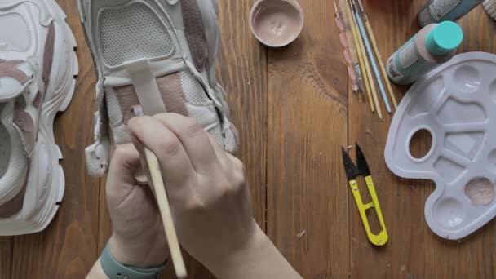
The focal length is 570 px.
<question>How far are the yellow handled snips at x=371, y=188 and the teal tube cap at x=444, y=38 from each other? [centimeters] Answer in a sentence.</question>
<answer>Measured point to point, the yellow handled snips at x=371, y=188 and the teal tube cap at x=444, y=38 are 16.6 centimeters apart.</answer>
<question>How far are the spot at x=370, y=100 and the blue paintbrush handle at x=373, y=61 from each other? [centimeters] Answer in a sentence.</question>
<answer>Measured point to point, the spot at x=370, y=100 and the blue paintbrush handle at x=373, y=61 are 4.0 centimeters apart.</answer>
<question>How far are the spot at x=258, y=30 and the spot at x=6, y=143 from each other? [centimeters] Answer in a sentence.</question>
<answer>Measured point to point, the spot at x=258, y=30 and the spot at x=6, y=143 are 26.8 centimeters apart.</answer>
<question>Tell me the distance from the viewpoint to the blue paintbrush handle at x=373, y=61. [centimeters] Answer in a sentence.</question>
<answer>From the viewpoint of this photo, the blue paintbrush handle at x=373, y=61 is 58.6 centimeters away.</answer>
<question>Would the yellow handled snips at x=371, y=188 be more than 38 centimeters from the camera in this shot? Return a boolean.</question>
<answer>true</answer>
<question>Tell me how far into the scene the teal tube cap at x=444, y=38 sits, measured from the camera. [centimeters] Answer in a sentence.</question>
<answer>The teal tube cap at x=444, y=38 lies at roughly 50.2 centimeters from the camera.</answer>
